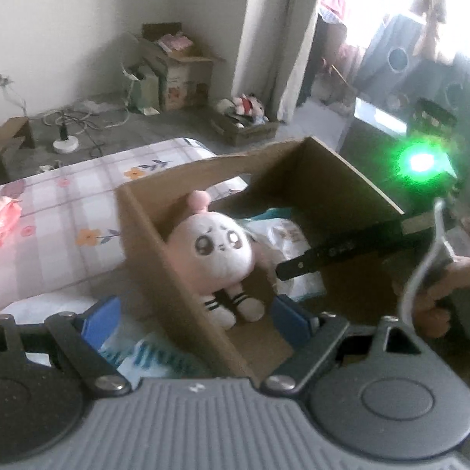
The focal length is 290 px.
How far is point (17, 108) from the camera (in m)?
1.386
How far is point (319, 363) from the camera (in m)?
0.068
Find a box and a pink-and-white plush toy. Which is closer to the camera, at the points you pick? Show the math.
Box: at (185, 72), depth: about 143.7 cm
Pink-and-white plush toy: at (209, 249), depth: about 28.4 cm
Compare the depths: 28.4 < 143.7
Closer: pink-and-white plush toy
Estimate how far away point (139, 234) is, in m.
0.238
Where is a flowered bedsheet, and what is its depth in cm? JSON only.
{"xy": [63, 244], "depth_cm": 34.8}
